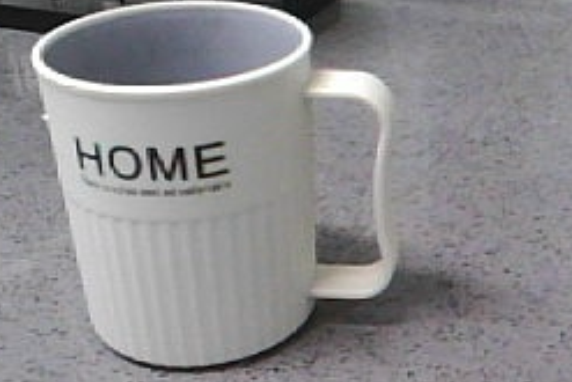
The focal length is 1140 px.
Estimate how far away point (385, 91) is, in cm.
34.7
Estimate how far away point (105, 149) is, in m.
0.32
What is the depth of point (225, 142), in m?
0.32
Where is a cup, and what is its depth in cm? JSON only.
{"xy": [191, 186], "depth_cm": 32.7}
